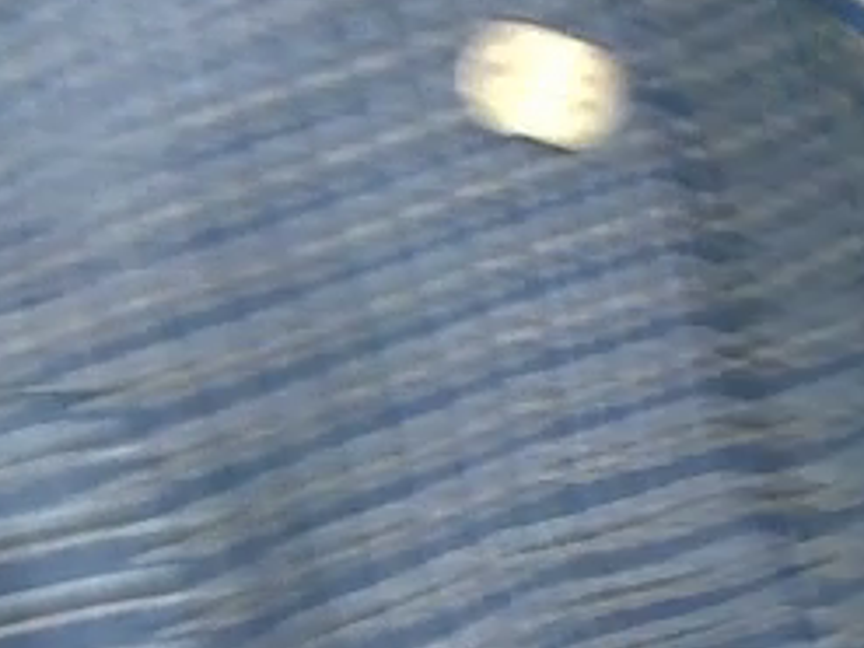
In the real world, the longest dimension of the white button is about 2 cm.
The picture puts the white button at a depth of 17 cm.
